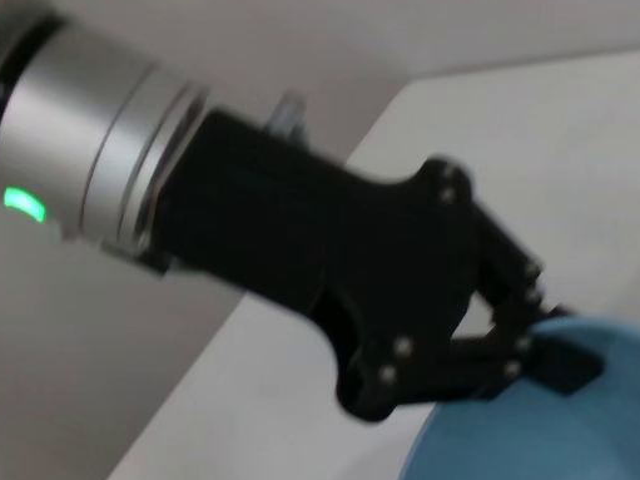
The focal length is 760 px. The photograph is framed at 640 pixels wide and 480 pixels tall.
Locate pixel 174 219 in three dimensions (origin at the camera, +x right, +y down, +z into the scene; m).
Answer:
(-0.043, -0.006, 0.228)

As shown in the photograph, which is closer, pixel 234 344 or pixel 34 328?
pixel 234 344

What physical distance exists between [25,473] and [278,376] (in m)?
0.633

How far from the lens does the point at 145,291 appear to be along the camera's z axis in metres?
1.073

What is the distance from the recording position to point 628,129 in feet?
1.785

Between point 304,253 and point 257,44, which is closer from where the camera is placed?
point 304,253

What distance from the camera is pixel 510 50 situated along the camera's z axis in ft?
2.309

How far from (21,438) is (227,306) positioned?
0.343m

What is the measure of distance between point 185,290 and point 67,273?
0.529 feet

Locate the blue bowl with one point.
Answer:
(578, 451)

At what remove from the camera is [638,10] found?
1.818ft

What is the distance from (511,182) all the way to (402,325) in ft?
1.329

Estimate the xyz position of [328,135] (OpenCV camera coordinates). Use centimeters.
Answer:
(1.3, -15.2, 110.6)

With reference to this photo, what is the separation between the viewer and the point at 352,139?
1.076 meters

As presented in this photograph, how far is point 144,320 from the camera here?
109.1 cm

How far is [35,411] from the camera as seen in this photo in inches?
43.25

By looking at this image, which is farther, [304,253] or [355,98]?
[355,98]

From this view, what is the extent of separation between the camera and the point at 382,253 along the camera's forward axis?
0.235 m
